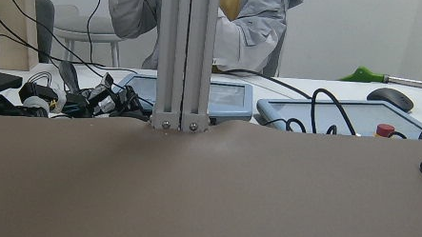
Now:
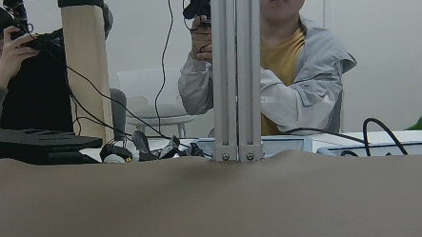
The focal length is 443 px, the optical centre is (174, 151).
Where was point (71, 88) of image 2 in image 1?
out of view
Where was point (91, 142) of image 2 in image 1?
[9, 83]
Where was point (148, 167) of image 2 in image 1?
[75, 128]
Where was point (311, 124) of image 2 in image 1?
[252, 65]
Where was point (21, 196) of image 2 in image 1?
out of view
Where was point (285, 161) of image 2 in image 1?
[230, 134]
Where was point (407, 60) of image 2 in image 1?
out of view
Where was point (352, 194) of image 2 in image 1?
[302, 193]
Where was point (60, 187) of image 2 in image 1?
out of view
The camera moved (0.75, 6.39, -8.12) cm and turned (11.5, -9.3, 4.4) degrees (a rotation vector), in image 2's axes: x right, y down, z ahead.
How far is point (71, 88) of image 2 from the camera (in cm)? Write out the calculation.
Same point in image 1: out of view, so can't triangulate
Estimated depth ≈ 127.9 cm
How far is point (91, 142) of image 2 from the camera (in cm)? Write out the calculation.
Same point in image 1: (9, 83)
Lens distortion: small
With the camera's turn undone = (9, 83) rotated by (-11.5, 9.3, -4.4) degrees = (87, 183)
Shift in y = 183 - 142 = 41 px
Pixels from centre = 183 - 151 = 32 px
Depth = (focal length × move down - pixels from centre × move ahead) / shift = (443 × 6.39 - 32 × (-8.12)) / 41 = (2830.77 - (-259.84)) / 41 = 3090.61 / 41 = 75.4 cm
